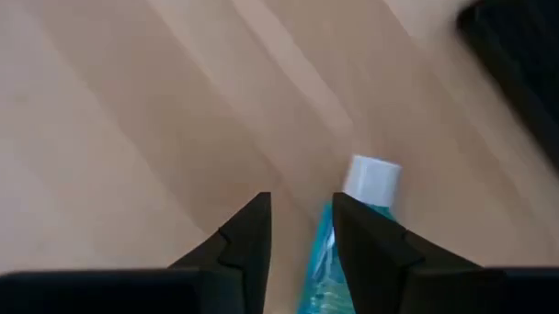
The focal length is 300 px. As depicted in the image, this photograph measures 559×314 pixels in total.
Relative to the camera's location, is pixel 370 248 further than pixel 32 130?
No

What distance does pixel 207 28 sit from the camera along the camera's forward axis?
14.5cm

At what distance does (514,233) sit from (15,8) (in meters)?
0.276

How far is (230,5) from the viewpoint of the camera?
145mm

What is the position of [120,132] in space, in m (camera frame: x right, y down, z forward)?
(-0.080, -0.012, 0.148)

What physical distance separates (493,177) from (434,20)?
0.281ft

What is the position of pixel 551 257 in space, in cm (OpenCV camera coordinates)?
(14.3, 5.3, 15.7)

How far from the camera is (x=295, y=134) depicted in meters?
0.150

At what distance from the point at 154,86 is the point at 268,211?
0.097m

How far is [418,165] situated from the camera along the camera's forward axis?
0.152 m

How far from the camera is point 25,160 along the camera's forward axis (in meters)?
0.148

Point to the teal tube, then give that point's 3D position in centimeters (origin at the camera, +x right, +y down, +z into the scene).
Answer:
(326, 277), at (2.3, 6.0, 14.7)

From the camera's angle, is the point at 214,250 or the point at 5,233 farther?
the point at 5,233

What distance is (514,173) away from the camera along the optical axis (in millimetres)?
153

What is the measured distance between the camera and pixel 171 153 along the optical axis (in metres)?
0.149

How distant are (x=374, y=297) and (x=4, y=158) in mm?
182

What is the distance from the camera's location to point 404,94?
0.491ft
